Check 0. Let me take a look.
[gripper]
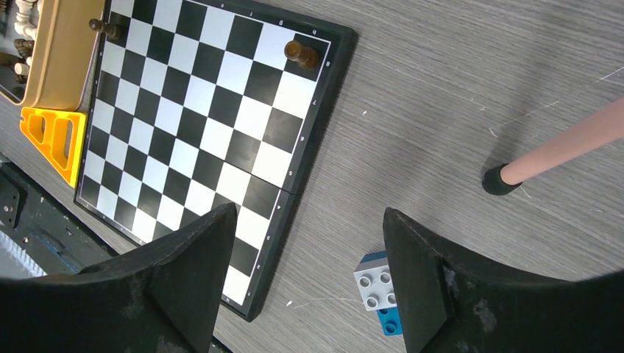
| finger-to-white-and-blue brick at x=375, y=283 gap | 117 mm |
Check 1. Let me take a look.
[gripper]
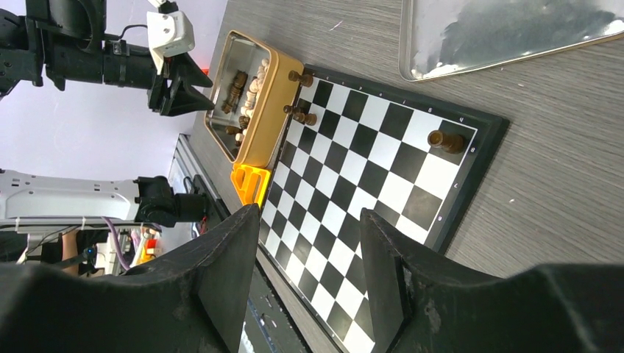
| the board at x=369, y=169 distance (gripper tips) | 202 mm |
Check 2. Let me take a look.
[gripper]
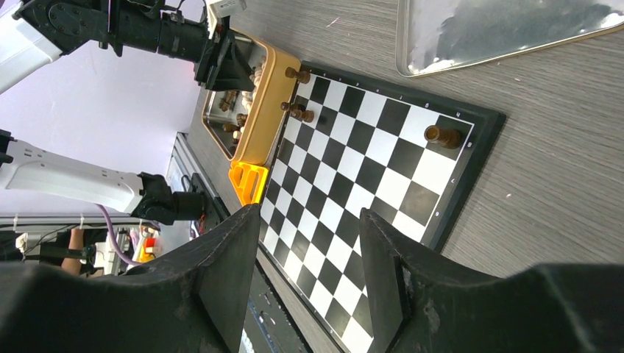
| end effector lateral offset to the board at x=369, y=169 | Right: 61 mm |
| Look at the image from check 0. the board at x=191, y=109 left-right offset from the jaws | Left: 117 mm |
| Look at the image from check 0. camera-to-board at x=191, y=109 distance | 311 mm |
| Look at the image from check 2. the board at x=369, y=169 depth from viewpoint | 336 mm |
